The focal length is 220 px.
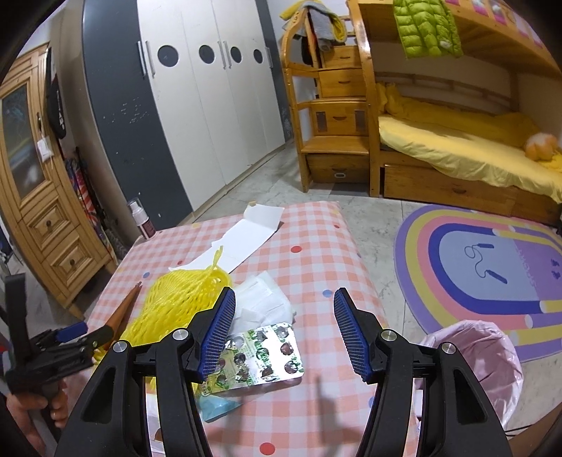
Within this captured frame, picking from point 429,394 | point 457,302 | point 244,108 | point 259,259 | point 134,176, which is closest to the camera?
point 429,394

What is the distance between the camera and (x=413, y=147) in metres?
0.881

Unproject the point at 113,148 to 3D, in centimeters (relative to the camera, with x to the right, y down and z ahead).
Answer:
(-81.5, -43.4, 73.0)

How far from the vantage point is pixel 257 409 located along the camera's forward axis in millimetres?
143

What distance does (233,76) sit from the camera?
1358 millimetres

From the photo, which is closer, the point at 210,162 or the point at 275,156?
the point at 210,162

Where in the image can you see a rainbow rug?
[491,266]

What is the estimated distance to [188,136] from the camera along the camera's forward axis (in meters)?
1.149

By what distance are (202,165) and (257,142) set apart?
2.353 feet

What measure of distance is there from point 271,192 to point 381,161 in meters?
0.756

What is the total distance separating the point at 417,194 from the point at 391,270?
0.581 m

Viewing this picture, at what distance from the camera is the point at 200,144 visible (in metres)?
1.260

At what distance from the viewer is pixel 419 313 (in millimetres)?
581

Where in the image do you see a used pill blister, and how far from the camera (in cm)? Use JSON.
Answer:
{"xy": [261, 355], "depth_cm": 16.7}

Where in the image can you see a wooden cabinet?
[39, 197]

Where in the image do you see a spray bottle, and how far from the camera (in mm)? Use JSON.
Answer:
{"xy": [144, 221], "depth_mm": 393}

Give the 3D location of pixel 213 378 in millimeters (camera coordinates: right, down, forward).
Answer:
(-64, 125, 159)

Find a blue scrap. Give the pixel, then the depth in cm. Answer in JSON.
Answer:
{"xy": [214, 404], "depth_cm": 14.2}

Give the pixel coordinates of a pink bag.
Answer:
[474, 365]

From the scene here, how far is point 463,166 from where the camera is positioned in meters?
0.789

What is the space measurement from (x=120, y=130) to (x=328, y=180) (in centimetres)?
127.8

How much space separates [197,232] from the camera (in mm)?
394

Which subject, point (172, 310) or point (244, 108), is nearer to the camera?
point (172, 310)
